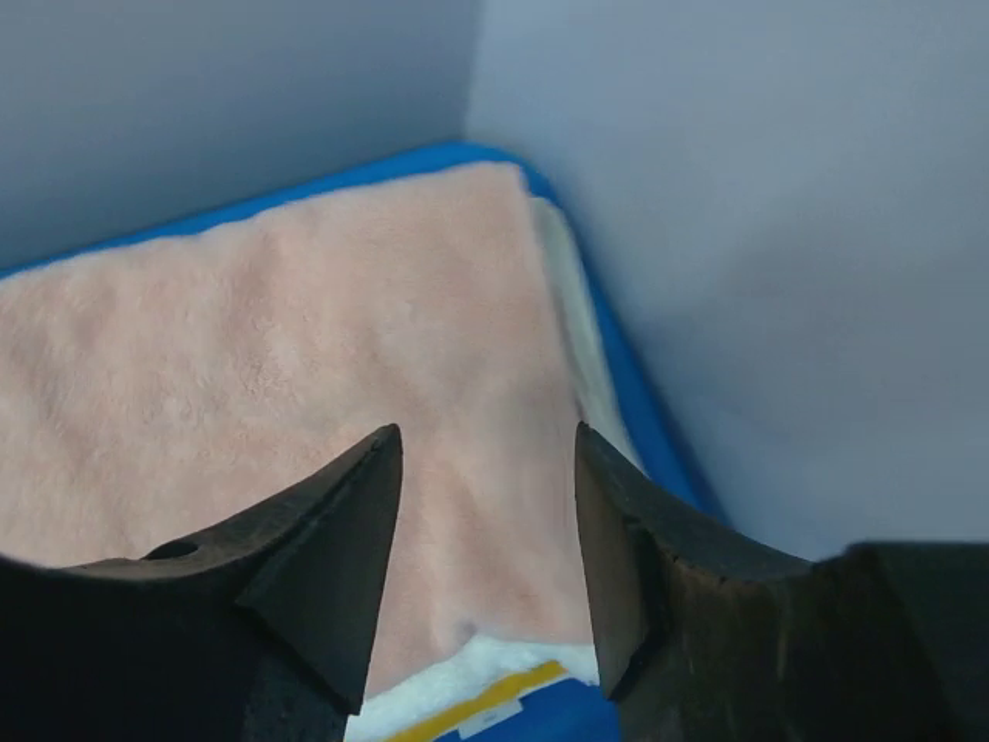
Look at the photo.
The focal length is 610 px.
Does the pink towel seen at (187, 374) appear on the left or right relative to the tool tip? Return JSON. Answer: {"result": "left"}
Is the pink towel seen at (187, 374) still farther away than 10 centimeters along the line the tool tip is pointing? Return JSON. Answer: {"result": false}
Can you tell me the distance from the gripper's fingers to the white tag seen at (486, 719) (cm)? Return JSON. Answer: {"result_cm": 18.8}
